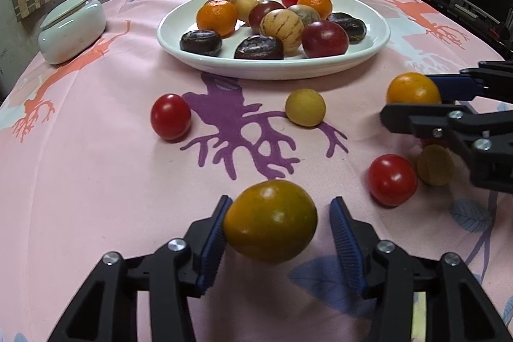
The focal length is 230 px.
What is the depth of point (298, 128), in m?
0.160
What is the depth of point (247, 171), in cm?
13.9
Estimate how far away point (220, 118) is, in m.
0.164
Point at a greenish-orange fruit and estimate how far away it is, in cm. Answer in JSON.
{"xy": [271, 224], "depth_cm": 8.8}
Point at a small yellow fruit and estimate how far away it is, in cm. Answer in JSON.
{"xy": [305, 107], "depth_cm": 14.8}
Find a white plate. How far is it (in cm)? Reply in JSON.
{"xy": [273, 69], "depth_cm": 15.5}
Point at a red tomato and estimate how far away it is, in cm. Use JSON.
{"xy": [392, 180], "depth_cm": 11.3}
